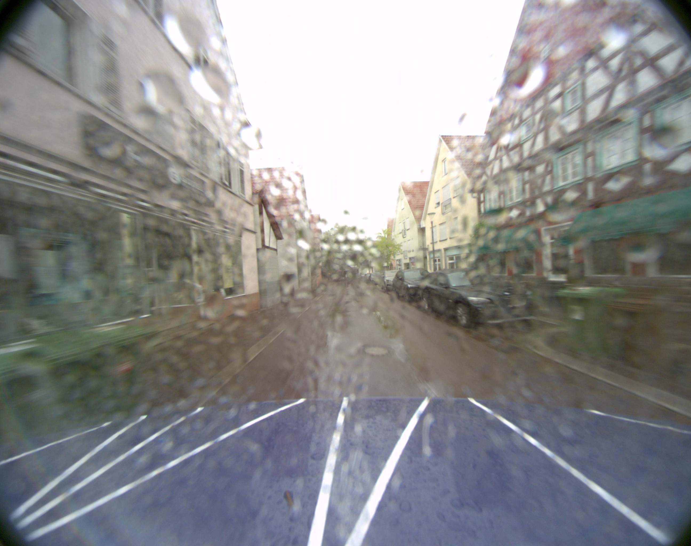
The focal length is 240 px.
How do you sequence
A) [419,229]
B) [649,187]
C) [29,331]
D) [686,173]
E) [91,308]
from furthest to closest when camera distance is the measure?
[419,229] → [649,187] → [686,173] → [91,308] → [29,331]

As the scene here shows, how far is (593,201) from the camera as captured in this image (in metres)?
8.33

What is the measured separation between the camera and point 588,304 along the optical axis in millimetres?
3559

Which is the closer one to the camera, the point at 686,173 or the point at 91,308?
the point at 91,308

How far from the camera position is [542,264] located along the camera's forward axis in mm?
10510

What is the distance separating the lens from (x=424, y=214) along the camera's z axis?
22.7m

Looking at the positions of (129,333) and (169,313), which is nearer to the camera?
(129,333)

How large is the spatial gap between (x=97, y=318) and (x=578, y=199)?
14.1 meters

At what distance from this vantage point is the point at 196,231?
6757 millimetres

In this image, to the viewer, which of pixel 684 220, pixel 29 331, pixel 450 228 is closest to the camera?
pixel 29 331

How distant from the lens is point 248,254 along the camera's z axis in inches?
397

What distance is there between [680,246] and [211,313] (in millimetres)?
25526

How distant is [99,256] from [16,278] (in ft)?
4.10

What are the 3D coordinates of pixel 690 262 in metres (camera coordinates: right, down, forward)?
(10.80, -0.41, 7.63)

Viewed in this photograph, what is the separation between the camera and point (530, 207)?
35.6 ft

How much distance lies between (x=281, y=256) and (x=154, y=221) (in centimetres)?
1290

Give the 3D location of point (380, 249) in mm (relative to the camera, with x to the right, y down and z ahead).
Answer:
(3389, -2655, 24253)

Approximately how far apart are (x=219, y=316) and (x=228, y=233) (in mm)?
3122

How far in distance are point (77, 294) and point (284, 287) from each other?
10961mm

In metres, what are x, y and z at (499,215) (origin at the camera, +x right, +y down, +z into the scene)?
(7.97, -3.11, 12.64)

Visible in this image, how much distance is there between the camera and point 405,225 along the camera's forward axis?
1213 inches

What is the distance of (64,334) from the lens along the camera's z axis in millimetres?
4043
